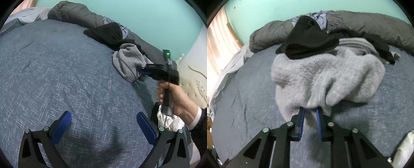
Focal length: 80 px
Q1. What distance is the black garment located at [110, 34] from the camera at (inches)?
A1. around 20.4 inches

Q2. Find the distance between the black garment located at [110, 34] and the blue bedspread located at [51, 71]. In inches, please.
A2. around 20.8 inches

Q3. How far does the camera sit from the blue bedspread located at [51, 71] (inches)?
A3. around 7.3 inches

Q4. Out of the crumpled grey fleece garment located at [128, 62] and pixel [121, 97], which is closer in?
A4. pixel [121, 97]

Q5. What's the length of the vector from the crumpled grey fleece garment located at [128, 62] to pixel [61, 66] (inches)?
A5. around 10.8 inches

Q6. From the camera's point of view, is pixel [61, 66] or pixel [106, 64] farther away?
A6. pixel [106, 64]

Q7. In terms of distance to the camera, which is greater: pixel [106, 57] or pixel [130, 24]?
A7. pixel [130, 24]

